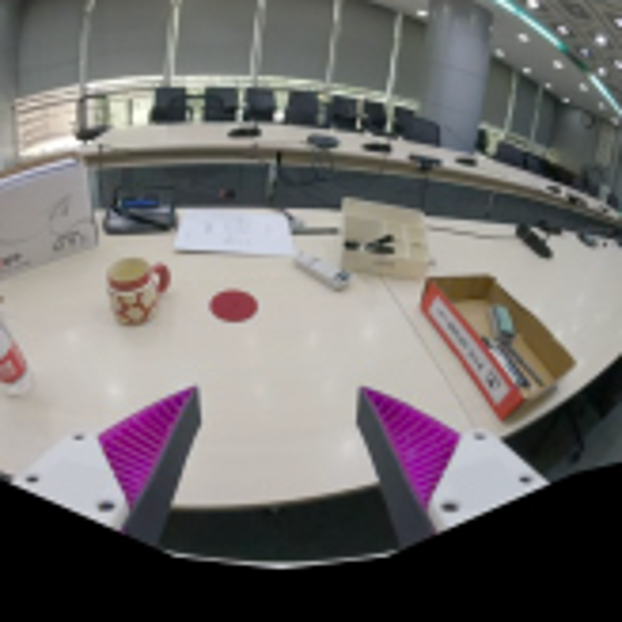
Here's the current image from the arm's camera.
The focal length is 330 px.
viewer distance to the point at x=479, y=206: 143.7 in.
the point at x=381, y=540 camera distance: 42.5 in.
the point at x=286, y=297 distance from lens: 26.0 in.
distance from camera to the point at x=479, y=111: 145.0 in.
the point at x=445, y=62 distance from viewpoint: 129.6 in.
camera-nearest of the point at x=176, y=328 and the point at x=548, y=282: The point at x=176, y=328.
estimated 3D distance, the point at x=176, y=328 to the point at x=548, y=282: 43.9 in.
